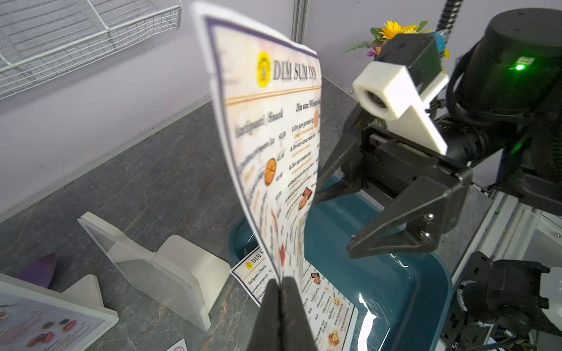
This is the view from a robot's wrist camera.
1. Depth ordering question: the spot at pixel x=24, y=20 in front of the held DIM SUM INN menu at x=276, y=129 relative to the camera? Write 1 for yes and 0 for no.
0
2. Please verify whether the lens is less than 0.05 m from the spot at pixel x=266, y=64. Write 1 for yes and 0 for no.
0
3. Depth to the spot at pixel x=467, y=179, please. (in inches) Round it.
6
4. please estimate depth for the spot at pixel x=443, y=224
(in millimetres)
167
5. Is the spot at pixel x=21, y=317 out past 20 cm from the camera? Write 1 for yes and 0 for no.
1
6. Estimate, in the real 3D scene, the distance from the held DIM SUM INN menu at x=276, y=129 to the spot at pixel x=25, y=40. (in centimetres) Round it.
54
